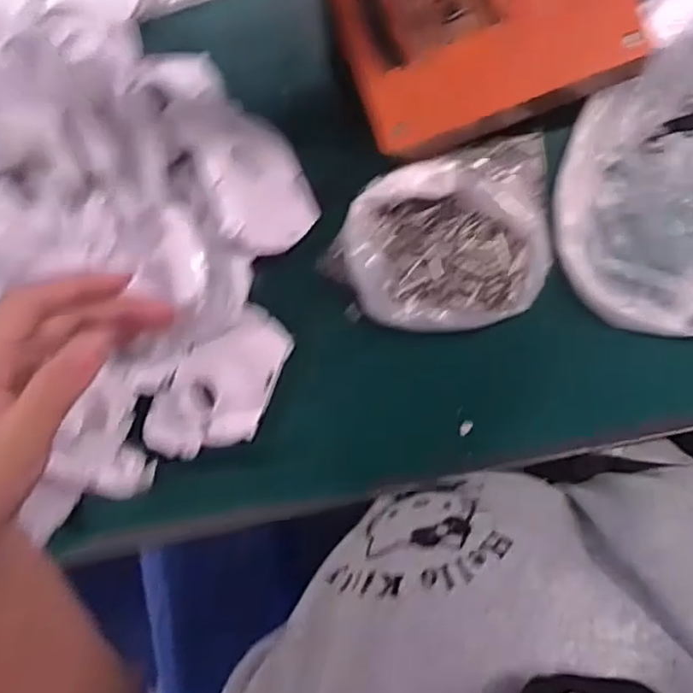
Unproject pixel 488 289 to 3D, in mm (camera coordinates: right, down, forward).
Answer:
(87, -37, 381)

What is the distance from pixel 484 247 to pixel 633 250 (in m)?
0.090

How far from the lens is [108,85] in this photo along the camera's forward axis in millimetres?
378

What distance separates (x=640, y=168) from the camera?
349mm

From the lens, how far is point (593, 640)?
0.260 meters

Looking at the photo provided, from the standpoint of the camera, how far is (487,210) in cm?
36.3

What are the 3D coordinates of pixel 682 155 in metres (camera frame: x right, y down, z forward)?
(0.200, -0.114, 0.343)

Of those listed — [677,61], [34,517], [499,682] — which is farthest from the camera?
[34,517]

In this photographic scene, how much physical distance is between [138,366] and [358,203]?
0.590 feet

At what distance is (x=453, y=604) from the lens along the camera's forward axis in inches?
11.22

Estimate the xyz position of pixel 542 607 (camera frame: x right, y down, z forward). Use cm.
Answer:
(8.2, 10.2, 27.5)

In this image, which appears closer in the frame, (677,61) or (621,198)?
(677,61)

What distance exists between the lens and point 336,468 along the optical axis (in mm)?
474

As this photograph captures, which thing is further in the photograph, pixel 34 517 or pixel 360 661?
pixel 34 517

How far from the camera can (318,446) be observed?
0.469 m

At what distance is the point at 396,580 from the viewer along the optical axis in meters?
0.297

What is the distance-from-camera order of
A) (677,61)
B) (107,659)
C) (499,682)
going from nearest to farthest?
(499,682) → (677,61) → (107,659)

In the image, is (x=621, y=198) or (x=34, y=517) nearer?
(x=621, y=198)

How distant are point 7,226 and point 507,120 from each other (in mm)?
282

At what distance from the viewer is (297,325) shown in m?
0.440

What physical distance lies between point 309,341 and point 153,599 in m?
0.348

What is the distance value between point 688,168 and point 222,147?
0.279 meters

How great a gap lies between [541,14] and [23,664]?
39.3cm
